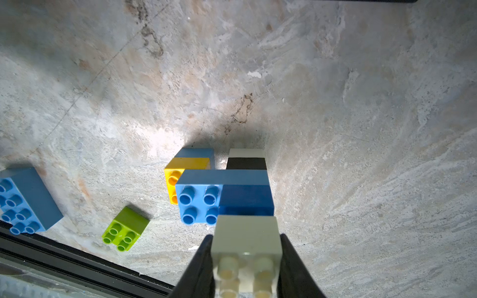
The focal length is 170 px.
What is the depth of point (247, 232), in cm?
7.7
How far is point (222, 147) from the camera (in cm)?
16.8
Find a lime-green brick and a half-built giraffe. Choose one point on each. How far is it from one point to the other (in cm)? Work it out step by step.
Lime-green brick: pixel (125, 230), depth ≈ 18.3 cm
Half-built giraffe: pixel (221, 190), depth ≈ 10.4 cm
Gap across the image ≈ 13.1 cm
Depth gap = 18.3 - 10.4 = 7.9 cm
Distance = sqrt(gap across the image^2 + depth gap^2) = sqrt(13.1^2 + 7.9^2) = 15.3 cm
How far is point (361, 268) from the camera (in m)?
0.250
